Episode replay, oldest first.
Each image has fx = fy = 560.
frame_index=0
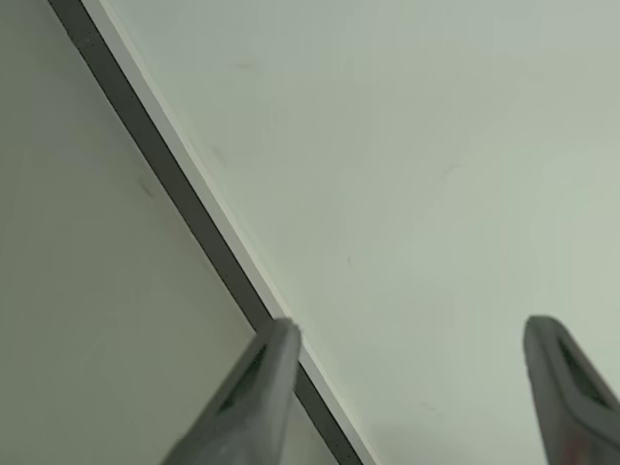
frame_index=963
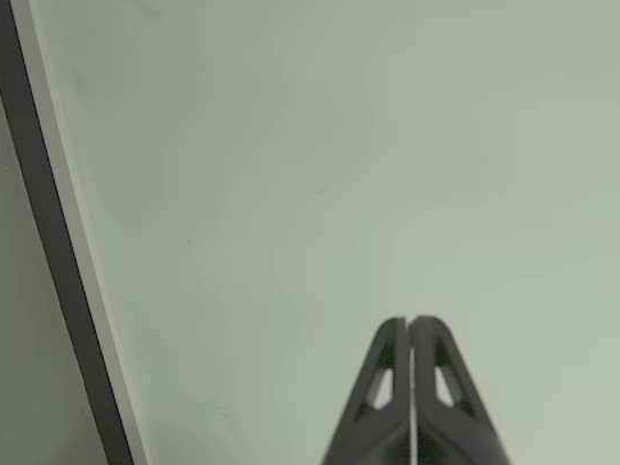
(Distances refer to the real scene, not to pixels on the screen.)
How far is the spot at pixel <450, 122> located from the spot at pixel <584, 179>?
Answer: The estimated distance from the spot at pixel <584, 179> to the spot at pixel <450, 122> is 17.5 cm.
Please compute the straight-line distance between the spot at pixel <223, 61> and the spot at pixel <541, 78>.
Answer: In the real scene, the spot at pixel <223, 61> and the spot at pixel <541, 78> are separated by 35.7 cm, point to point.
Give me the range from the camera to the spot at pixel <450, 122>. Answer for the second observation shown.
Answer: The camera's distance to the spot at pixel <450, 122> comes out to 64.4 cm.
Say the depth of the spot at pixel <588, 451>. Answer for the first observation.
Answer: Relative to the camera, the spot at pixel <588, 451> sits at a depth of 7.5 cm.
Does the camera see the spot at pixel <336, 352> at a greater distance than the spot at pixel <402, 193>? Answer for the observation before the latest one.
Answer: yes
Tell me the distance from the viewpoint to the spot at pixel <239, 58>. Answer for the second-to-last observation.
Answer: The spot at pixel <239, 58> lies at roughly 70.5 cm from the camera.
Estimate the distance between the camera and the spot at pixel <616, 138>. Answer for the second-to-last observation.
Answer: Relative to the camera, the spot at pixel <616, 138> sits at a depth of 60.5 cm.
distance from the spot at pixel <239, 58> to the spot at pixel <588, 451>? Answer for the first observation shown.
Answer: Between the spot at pixel <239, 58> and the spot at pixel <588, 451>, the distance is 68.4 cm.
